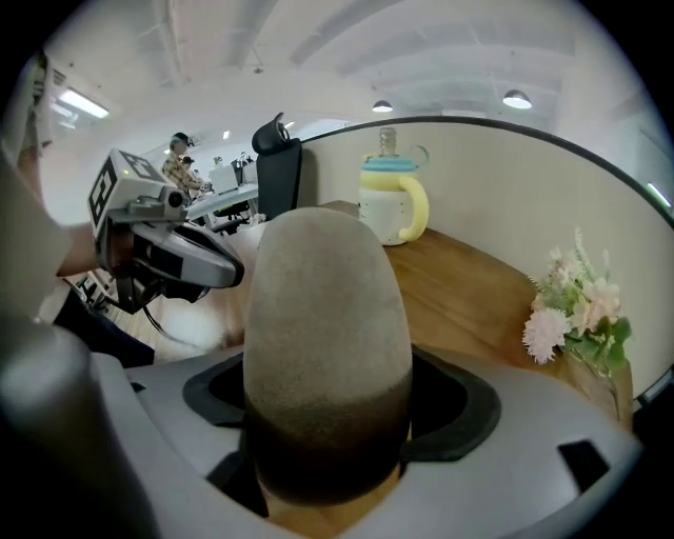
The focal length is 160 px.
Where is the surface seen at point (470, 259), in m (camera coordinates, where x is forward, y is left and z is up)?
(0.258, -0.263, 0.015)

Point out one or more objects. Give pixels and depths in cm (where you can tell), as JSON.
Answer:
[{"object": "mug", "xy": [392, 200], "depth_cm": 25.4}, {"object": "pouch", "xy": [326, 315]}]

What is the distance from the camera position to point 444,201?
1.028ft

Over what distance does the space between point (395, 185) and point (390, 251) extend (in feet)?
0.393

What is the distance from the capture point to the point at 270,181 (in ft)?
2.603

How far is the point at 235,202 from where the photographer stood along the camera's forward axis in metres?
1.171

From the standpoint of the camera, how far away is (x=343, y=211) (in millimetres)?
509

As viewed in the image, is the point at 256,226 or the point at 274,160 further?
the point at 274,160

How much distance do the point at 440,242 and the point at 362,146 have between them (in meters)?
0.376

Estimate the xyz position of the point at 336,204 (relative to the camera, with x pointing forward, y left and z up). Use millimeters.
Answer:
(573, -1, 235)

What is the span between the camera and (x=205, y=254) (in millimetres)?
108

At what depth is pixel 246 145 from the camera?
358.9 centimetres

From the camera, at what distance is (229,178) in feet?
4.300

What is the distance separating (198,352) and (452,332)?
0.315 meters

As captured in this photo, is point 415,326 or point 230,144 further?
point 230,144

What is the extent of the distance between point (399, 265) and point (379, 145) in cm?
36.9

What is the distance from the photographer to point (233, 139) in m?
3.269

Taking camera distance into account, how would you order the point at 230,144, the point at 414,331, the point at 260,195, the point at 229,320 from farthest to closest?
1. the point at 230,144
2. the point at 260,195
3. the point at 229,320
4. the point at 414,331
